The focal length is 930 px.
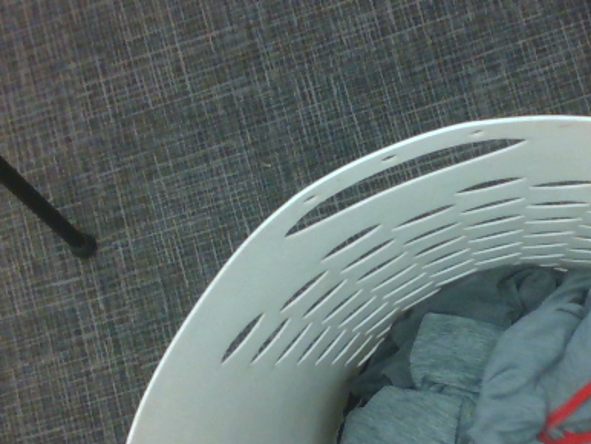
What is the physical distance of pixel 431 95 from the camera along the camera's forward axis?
1100mm

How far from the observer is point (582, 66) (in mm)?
1058

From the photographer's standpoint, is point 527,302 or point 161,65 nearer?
point 527,302

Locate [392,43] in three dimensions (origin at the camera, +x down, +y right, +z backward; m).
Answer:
(-0.213, 0.116, -1.116)

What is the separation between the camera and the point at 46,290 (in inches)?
46.27

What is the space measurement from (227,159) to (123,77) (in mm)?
174

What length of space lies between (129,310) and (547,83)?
22.34 inches

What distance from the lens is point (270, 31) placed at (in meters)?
1.154

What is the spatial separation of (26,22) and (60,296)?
357 millimetres

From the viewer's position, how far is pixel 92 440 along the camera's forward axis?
1.137 m

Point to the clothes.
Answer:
(545, 403)

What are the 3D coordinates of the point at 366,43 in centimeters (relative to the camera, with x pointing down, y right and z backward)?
(-21.4, 8.6, -112.4)

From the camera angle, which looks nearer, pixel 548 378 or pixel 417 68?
pixel 548 378

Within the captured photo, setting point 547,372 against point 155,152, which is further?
point 155,152

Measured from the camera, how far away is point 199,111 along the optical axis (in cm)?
116.5

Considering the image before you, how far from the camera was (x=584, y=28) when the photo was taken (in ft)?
3.481

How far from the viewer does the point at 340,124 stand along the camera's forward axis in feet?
3.676

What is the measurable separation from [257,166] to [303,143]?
0.063 metres
